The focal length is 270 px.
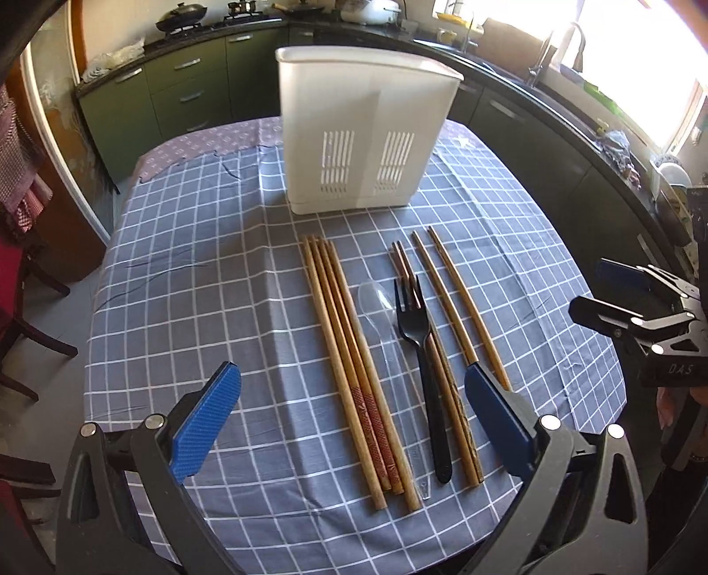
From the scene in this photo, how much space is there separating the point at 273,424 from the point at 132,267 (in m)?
0.212

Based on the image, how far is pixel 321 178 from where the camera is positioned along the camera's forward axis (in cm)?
22.7

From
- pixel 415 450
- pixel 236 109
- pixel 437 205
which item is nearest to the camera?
pixel 415 450

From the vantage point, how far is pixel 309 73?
136 mm

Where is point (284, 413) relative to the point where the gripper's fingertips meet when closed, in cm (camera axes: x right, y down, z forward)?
(-4.7, 5.3, 4.4)

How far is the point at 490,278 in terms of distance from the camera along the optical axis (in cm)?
25.7

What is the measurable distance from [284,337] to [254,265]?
74 millimetres

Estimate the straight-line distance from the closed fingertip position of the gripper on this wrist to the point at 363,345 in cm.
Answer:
7.5

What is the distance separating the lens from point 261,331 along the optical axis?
20.3 centimetres

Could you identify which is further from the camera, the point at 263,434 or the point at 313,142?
the point at 313,142

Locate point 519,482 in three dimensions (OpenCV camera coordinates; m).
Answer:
(0.145, 0.166, 0.157)

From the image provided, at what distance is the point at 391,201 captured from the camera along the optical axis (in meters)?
0.278

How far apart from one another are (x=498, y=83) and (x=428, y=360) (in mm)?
846

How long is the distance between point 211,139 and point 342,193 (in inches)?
10.28

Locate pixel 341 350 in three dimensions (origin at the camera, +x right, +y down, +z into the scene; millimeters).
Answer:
(-7, 46, 201)

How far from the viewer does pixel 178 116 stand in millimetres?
1115

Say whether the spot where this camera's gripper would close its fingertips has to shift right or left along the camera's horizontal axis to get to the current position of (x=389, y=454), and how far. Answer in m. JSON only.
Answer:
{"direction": "right", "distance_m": 0.027}

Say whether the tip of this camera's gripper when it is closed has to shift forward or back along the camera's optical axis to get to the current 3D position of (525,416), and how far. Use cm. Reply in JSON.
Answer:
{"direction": "back", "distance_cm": 6.4}

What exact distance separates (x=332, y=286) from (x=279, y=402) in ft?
0.336

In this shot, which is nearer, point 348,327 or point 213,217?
point 348,327

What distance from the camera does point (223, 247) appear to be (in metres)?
0.237

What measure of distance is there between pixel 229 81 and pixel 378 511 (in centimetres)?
186.4

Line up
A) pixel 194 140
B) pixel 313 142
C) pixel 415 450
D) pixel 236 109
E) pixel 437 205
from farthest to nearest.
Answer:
pixel 236 109 → pixel 194 140 → pixel 437 205 → pixel 313 142 → pixel 415 450

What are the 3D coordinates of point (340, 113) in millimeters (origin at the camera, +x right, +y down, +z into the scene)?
(-9, -131, 172)

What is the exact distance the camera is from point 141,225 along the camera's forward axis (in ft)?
0.791

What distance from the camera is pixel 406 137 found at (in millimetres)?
204

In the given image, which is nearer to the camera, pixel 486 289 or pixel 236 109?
pixel 486 289
